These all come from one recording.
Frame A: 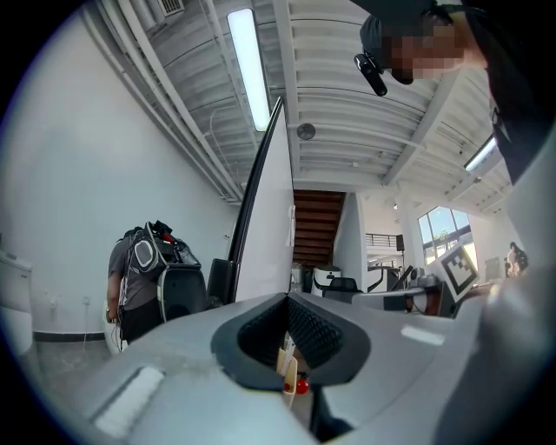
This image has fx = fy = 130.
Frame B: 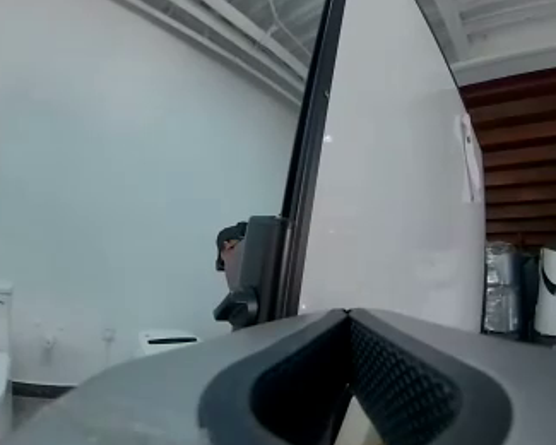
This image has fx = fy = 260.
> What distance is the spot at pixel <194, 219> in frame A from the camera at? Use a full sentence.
Seen from the camera, the spot at pixel <194, 219> in frame A lies at a depth of 2.17m.
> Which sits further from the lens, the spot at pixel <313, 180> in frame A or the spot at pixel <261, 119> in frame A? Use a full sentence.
Seen from the camera, of the spot at pixel <261, 119> in frame A and the spot at pixel <313, 180> in frame A the further one is the spot at pixel <313, 180> in frame A.
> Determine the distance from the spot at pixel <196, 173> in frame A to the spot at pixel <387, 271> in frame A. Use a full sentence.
The actual distance between the spot at pixel <196, 173> in frame A and the spot at pixel <387, 271> in frame A is close to 3.86m.
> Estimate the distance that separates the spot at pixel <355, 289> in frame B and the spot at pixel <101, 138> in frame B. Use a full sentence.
distance from the spot at pixel <355, 289> in frame B to the spot at pixel <101, 138> in frame B is roughly 2.09m
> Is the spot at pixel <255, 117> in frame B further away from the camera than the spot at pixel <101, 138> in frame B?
Yes.
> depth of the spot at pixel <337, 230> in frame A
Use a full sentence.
The estimated depth of the spot at pixel <337, 230> in frame A from the camera is 2.93m.
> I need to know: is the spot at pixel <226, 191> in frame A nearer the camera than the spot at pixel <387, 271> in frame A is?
No.
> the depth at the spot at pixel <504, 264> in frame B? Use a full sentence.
The camera sees the spot at pixel <504, 264> in frame B at a depth of 1.77m.
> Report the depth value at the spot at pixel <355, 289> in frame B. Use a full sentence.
Measured from the camera, the spot at pixel <355, 289> in frame B is 0.23m away.
